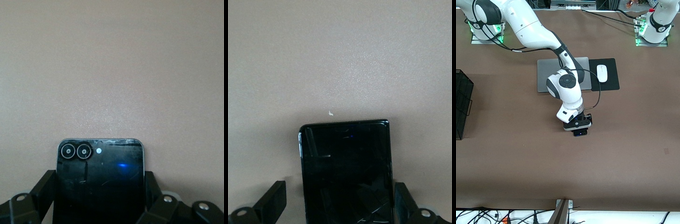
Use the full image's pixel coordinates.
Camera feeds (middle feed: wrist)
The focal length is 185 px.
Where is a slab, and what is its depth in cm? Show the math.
Pixel: (346, 161)
Endpoints: (302, 179), (392, 173)
Apparent size = √((392 − 302)² + (179 − 173)²) = 90 px
Actual size ≈ 7.0 cm
Depth = focal length × actual size ÷ apparent size = 185 × 7.0 ÷ 90 = 14.4 cm
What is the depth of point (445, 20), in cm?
14.7
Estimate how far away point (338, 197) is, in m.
0.145
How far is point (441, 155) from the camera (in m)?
0.154
